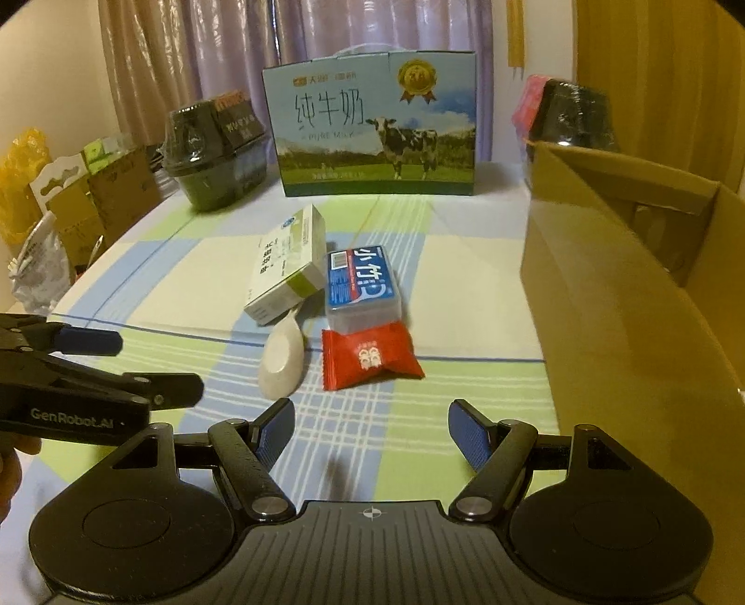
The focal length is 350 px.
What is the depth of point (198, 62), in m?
1.05
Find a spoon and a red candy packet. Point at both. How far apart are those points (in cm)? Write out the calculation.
Spoon: pixel (280, 368), depth: about 22.8 cm
Red candy packet: pixel (355, 358), depth: about 22.7 cm
Difference across the image: about 5.1 cm
Depth difference = 22.8 - 22.7 = 0.1 cm
Straight-line distance = sqrt(difference across the image^2 + depth difference^2) = sqrt(5.1^2 + 0.1^2) = 5.1 cm
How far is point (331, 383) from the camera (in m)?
0.23
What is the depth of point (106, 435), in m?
0.10
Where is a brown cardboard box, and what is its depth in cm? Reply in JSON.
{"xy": [645, 358], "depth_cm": 9.5}
